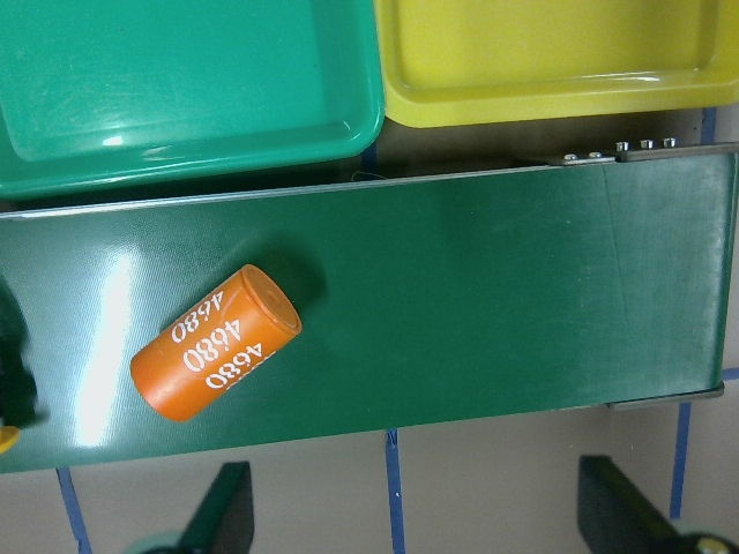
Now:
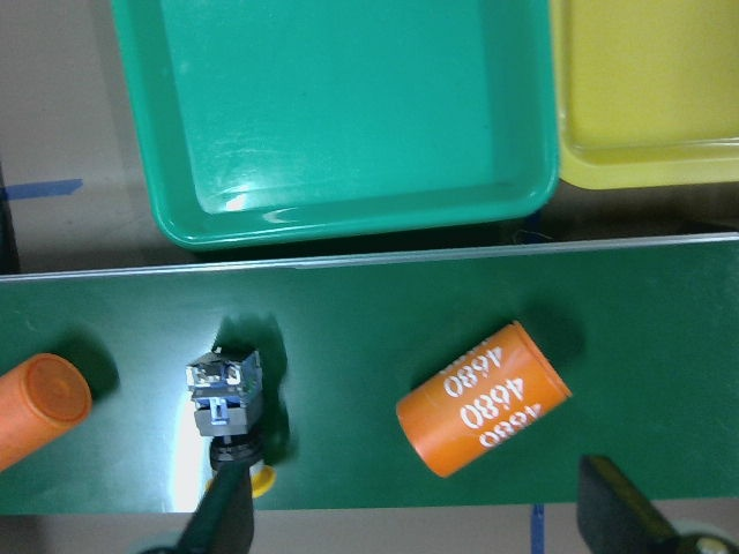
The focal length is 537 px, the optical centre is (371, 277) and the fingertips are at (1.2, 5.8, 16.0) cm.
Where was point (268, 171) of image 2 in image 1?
[88, 113]
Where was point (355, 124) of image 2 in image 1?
[178, 62]
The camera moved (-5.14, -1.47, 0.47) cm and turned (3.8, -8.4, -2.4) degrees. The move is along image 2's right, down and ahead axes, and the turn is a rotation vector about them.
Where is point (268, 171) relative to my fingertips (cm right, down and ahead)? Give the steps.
Match in image 1: (88, 113)
Lens distortion: small
Corrected for the turn = (88, 113) rotated by (-3.8, 8.4, 2.4) degrees = (192, 151)
Disparity in x = 192 - 268 = -76 px
Pixels from centre = 192 - 371 = -179 px
Depth = (focal length * move right - pixels from centre * move ahead) / disparity = (537 * (-5.14) - (-179) * 0.47) / (-76) = (-2760.18 - (-84.13)) / (-76) = -2676.05 / (-76) = 35.2 cm
Right of the camera = (x - centre x) * depth / focal length = (268 - 371) * 35.2 / 537 = -6.8 cm
Down from the camera = (y - centre y) * depth / focal length = (171 - 277) * 35.2 / 537 = -6.9 cm
From the fingertips = (right, down, depth) - fingertips = (-6.8, -6.9, 35.2) - (1.2, 5.8, 16.0) = (-8.0, -12.7, 19.2) cm
If I closed now, would that point be between the fingertips? no
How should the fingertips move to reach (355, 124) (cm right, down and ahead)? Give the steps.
Match in image 1: (178, 62)
Lens distortion: small
Corrected for the turn = (178, 62) rotated by (-3.8, 8.4, 2.4) degrees = (274, 104)
Disparity in x = 274 - 355 = -81 px
Pixels from centre = 274 - 371 = -97 px
Depth = (focal length * move right - pixels from centre * move ahead) / disparity = (537 * (-5.14) - (-97) * 0.47) / (-81) = (-2760.18 - (-45.59)) / (-81) = -2714.59 / (-81) = 33.5 cm
Right of the camera = (x - centre x) * depth / focal length = (355 - 371) * 33.5 / 537 = -1.0 cm
Down from the camera = (y - centre y) * depth / focal length = (124 - 277) * 33.5 / 537 = -9.5 cm
From the fingertips = (right, down, depth) - fingertips = (-1.0, -9.5, 33.5) - (1.2, 5.8, 16.0) = (-2.2, -15.3, 17.5) cm
If I closed now, would that point be between the fingertips? no
